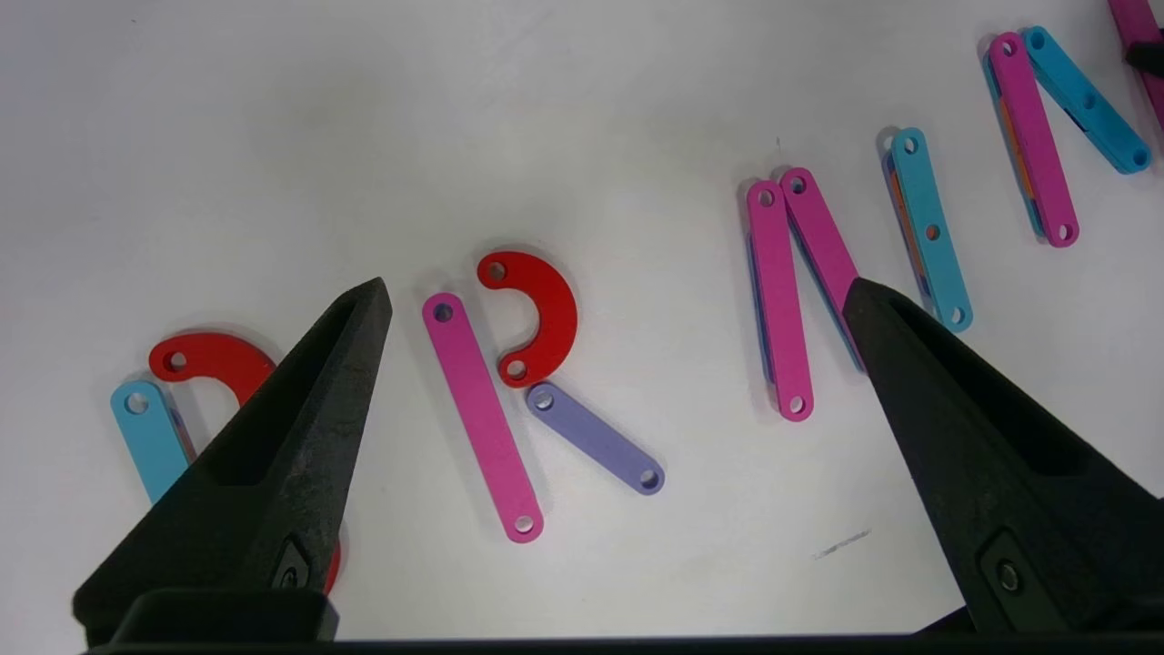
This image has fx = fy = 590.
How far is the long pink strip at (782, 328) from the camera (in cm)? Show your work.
Real span ≈ 13.0 cm
Endpoints: (762, 181), (795, 420)
Span in pixels = √((795 − 762)² + (420 − 181)²) = 241 px
Distance from the camera = focal length × real span / span in pixels = 590 × 13.0 / 241 = 31.8 cm
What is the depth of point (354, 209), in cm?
28.2
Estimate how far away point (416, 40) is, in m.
0.284
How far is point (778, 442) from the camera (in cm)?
32.8
